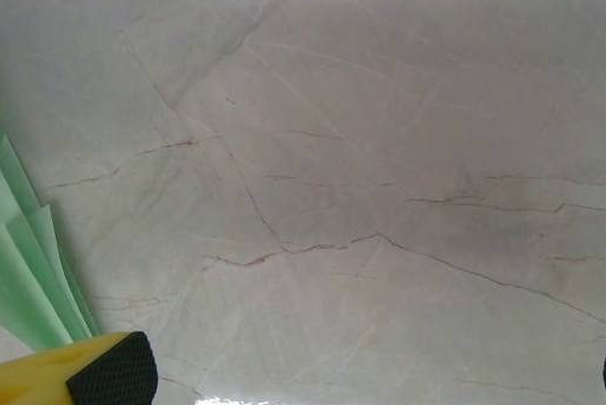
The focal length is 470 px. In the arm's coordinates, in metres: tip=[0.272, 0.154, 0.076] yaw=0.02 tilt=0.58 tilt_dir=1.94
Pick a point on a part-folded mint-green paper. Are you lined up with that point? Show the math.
Part-folded mint-green paper: pixel (43, 308)
Where the gripper would land: (421, 298)
Offset right in the picture ~ -0.157 m
Offset up in the picture ~ -0.008 m
Picture right, in the arm's axes = (cos(yaw), sin(yaw)) = (cos(0.02), sin(0.02)) = (1.000, 0.020)
Picture up, in the arm's axes = (-sin(yaw), cos(yaw)) = (-0.020, 1.000)
Move = offset right * picture right + offset up * picture up = -0.157 * (1.000, 0.020) + (-0.008) * (-0.020, 1.000) = (-0.157, -0.011) m
Target = tip + move = (0.272, 0.154) + (-0.157, -0.011) = (0.115, 0.143) m
Distance to move = sqrt((-0.157)**2 + (-0.011)**2) = 0.157 m
Lined up (within 0.02 m)? 0.157 >= 0.02, so no
